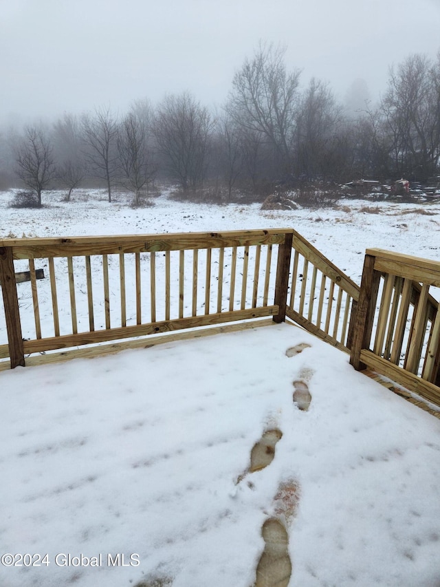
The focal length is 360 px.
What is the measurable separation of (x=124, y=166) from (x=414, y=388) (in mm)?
28328

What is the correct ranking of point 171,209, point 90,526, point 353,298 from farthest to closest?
1. point 171,209
2. point 353,298
3. point 90,526

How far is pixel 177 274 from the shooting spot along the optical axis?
9.04 m

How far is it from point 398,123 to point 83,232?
26.3 metres

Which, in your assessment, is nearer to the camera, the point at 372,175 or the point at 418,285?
the point at 418,285

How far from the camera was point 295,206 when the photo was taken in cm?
1917

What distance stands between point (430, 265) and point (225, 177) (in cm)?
2845

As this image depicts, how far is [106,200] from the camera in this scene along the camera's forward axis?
87.5 ft

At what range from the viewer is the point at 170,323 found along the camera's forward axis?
3.38m

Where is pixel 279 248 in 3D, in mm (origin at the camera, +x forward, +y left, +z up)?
(3832, -631, 482)

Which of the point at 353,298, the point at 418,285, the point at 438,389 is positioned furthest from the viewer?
the point at 353,298

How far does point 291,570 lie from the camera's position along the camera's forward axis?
55.1 inches

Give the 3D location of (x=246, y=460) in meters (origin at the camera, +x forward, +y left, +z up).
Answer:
(1.95, -0.14, -0.90)

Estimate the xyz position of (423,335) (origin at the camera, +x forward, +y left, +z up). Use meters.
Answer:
(2.51, -1.41, -0.29)

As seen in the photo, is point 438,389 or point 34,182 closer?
point 438,389

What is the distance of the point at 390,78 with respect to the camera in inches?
1204

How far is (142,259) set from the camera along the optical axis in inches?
397

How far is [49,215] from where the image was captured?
1789cm

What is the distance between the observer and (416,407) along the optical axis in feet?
8.10

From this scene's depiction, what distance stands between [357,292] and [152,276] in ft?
9.00

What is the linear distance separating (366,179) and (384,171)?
2605 millimetres

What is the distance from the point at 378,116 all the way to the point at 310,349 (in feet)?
111

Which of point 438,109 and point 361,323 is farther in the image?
point 438,109
